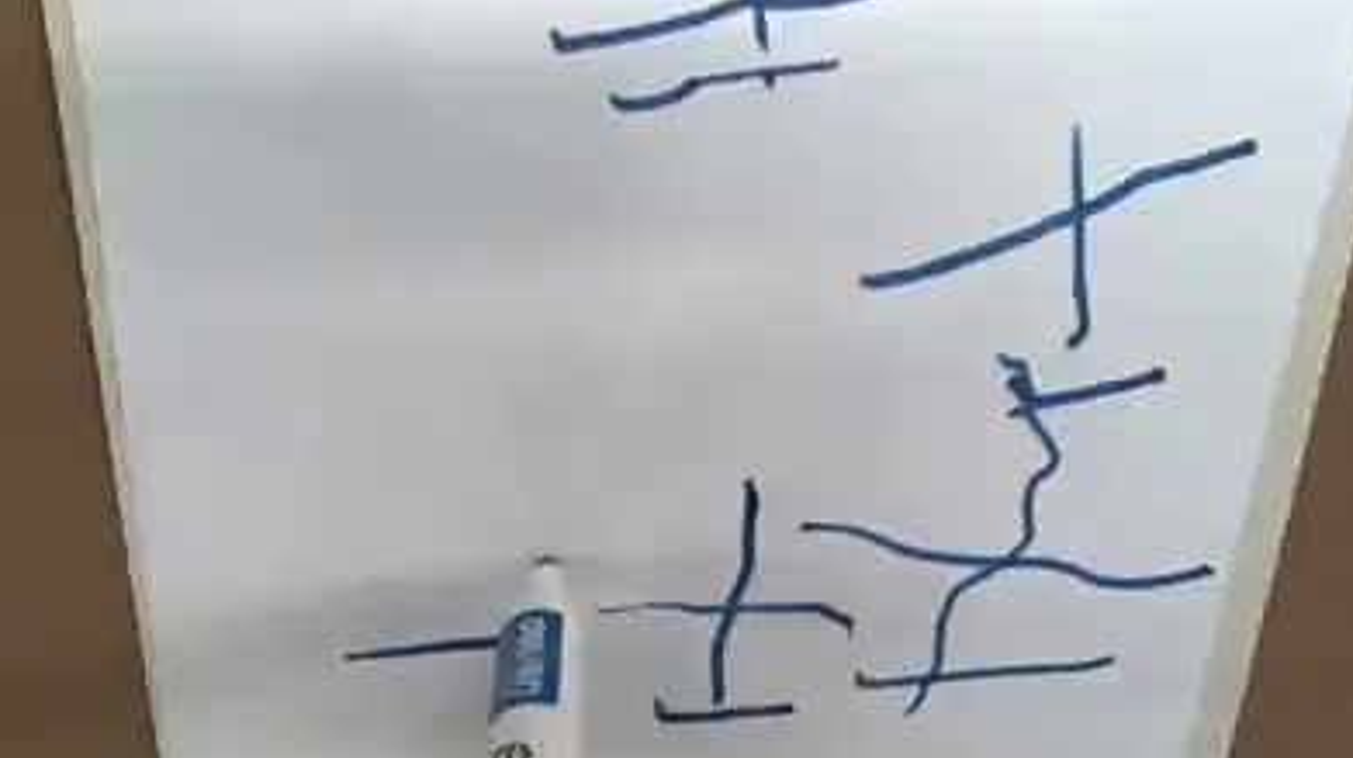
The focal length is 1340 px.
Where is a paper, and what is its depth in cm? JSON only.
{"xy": [763, 167], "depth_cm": 22.4}
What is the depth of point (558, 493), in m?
0.249
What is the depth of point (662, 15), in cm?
21.3
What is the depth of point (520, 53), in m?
0.215
